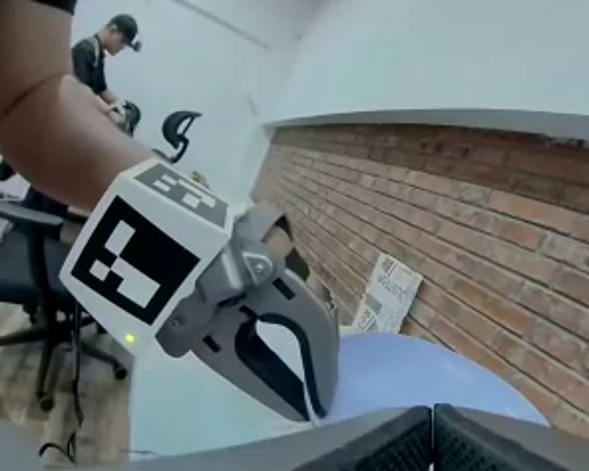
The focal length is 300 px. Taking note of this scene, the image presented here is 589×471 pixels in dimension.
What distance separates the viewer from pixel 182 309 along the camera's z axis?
187 mm

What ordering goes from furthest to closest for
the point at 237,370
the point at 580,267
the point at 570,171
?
the point at 570,171
the point at 580,267
the point at 237,370

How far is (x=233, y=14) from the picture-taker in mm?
2750

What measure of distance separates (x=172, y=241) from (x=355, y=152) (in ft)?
4.43

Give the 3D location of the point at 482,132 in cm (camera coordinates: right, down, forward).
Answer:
(50.6, -31.2, 71.5)

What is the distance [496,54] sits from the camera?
0.57m

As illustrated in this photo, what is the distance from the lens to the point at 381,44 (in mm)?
1218

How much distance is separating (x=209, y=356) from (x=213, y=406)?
13.67 inches

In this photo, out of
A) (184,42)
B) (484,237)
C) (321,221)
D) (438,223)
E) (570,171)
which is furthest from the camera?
(184,42)

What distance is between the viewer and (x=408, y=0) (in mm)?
1135

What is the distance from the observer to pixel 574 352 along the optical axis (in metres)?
0.35

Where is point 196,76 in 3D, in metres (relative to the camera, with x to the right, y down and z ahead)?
(-0.989, -1.440, 2.824)

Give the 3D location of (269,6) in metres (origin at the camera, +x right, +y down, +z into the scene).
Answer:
(-0.421, -2.247, 2.797)

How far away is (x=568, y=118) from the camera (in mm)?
375

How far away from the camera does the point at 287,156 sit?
2.42 m

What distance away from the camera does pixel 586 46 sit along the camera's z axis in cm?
34.5

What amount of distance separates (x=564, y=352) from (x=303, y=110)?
1926 mm

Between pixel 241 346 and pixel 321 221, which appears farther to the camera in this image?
pixel 321 221

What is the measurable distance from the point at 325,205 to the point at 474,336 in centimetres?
104.9

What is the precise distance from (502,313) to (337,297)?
28.20 inches

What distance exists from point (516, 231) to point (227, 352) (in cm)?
63.5

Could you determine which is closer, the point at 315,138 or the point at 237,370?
the point at 237,370

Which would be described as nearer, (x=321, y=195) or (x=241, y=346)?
(x=241, y=346)
